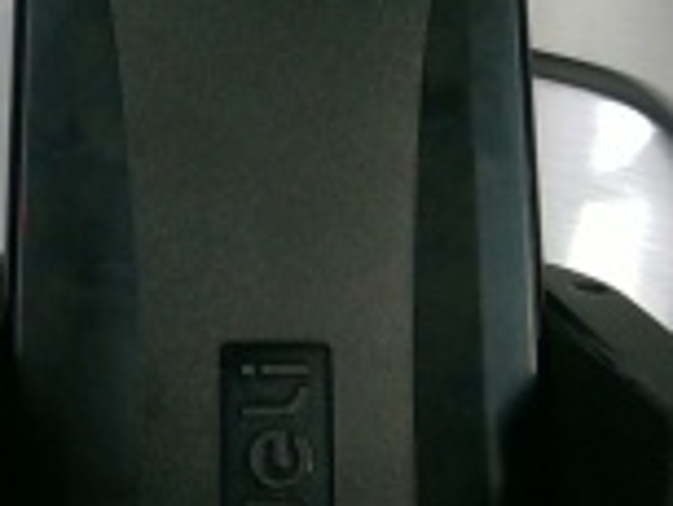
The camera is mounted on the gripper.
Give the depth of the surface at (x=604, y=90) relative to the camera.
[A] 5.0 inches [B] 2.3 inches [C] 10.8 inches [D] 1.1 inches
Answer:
[A] 5.0 inches
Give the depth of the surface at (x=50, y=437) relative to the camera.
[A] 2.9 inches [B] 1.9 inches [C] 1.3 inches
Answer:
[A] 2.9 inches
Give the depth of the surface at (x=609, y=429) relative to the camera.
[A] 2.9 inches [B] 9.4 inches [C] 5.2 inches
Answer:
[A] 2.9 inches
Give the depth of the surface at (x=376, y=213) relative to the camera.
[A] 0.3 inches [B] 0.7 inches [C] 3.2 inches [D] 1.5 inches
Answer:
[C] 3.2 inches
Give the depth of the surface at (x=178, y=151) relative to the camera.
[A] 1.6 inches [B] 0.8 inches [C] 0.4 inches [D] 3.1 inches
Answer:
[D] 3.1 inches
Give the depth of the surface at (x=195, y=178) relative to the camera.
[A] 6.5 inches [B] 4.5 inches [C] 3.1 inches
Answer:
[C] 3.1 inches
